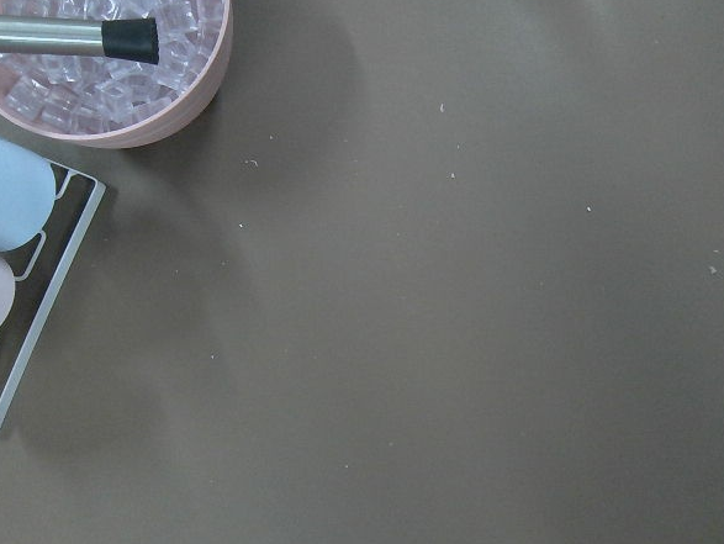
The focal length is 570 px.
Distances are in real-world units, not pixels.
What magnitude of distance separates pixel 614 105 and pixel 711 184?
101mm

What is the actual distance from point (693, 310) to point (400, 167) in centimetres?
26.2

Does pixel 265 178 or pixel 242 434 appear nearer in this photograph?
pixel 242 434

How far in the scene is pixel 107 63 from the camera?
44.7 centimetres

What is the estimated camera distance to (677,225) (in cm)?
46.4

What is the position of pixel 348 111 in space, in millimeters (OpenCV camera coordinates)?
(-11, -136, 489)

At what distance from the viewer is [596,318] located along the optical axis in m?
0.456

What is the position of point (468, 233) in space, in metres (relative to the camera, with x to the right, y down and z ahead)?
(0.087, -0.031, 0.470)

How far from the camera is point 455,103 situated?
1.594 feet

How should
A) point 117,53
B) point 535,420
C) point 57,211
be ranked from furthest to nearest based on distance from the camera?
1. point 57,211
2. point 535,420
3. point 117,53

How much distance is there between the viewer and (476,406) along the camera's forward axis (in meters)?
0.450

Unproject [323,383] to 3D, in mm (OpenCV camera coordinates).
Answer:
(-31, 89, 457)

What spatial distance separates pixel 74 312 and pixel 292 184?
208 mm

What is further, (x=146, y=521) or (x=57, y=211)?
(x=57, y=211)

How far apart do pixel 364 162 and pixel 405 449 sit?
0.236 metres

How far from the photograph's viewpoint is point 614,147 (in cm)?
47.5

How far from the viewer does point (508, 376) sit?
45.2cm

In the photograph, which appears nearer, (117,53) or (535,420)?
(117,53)

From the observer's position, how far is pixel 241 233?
47.8 cm

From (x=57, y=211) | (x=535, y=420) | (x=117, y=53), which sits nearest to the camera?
(x=117, y=53)

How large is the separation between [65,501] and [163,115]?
1.019 ft

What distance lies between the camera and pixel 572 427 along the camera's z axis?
1.458 ft

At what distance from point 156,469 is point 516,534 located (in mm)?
286
